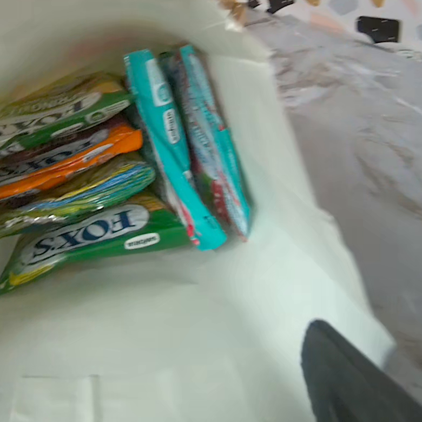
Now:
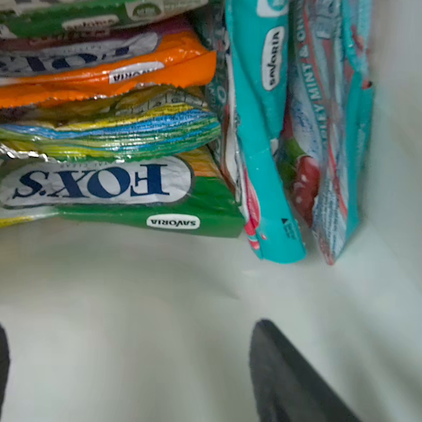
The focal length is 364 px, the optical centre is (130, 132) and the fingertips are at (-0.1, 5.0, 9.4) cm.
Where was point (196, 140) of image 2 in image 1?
[142, 182]
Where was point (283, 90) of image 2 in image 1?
[184, 143]
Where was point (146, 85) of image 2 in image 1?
[105, 157]
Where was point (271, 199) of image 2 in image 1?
[194, 205]
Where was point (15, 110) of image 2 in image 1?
[26, 197]
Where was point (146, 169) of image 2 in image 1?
[118, 215]
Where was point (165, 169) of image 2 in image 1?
[130, 212]
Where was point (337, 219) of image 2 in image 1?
[237, 210]
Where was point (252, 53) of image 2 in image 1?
[159, 126]
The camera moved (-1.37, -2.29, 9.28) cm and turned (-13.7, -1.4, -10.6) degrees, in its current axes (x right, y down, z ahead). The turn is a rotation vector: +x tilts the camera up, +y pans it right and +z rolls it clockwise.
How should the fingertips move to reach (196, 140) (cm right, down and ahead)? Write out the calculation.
Same point in image 1: (142, 182)
Lens distortion: small
Corrected for the turn = (142, 182) rotated by (13.7, 1.4, 10.6) degrees = (150, 97)
Parallax in x = 150 − 196 = -46 px
Pixels from centre = 150 − 130 = 20 px
Depth = (focal length × move right − pixels from centre × move ahead) / parallax = (364 × (-1.37) − 20 × 9.28) / (-46) = (-498.68 − 185.6) / (-46) = -684.28 / (-46) = 14.9 cm
Right of the camera = (x − centre x) × depth / focal length = (196 − 130) × 14.9 / 364 = 2.7 cm
Down from the camera = (y − centre y) × depth / focal length = (140 − 132) × 14.9 / 364 = 0.3 cm
Offset = (right, down, depth) − fingertips = (2.7, 0.3, 14.9) − (-0.1, 5.0, 9.4) = (2.8, -4.7, 5.5) cm
If I closed now, would that point be between the fingertips? no
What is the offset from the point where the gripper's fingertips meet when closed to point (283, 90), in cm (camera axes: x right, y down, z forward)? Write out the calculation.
Same point in image 1: (184, 143)
Lens distortion: small
Corrected for the turn = (184, 143) rotated by (13.7, 1.4, 10.6) degrees = (199, 66)
Parallax in x = 199 − 283 = -84 px
Pixels from centre = 199 − 130 = 69 px
Depth = (focal length × move right − pixels from centre × move ahead) / parallax = (364 × (-1.37) − 69 × 9.28) / (-84) = (-498.68 − 640.32) / (-84) = -1139 / (-84) = 13.6 cm
Right of the camera = (x − centre x) × depth / focal length = (283 − 130) × 13.6 / 364 = 5.7 cm
Down from the camera = (y − centre y) × depth / focal length = (90 − 132) × 13.6 / 364 = -1.6 cm
Offset = (right, down, depth) − fingertips = (5.7, -1.6, 13.6) − (-0.1, 5.0, 9.4) = (5.8, -6.6, 4.2) cm
If I closed now, would that point be between the fingertips? no
